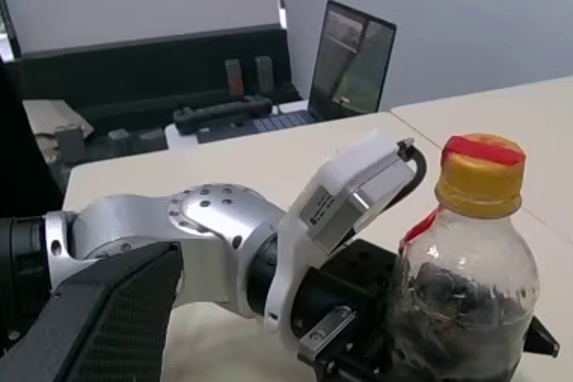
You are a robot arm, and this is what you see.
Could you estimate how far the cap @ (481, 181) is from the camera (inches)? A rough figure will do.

8

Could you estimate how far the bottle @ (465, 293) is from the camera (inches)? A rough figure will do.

9

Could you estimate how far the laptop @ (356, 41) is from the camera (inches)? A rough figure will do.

37

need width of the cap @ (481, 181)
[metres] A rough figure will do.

0.03

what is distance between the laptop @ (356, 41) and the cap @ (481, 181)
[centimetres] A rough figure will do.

77

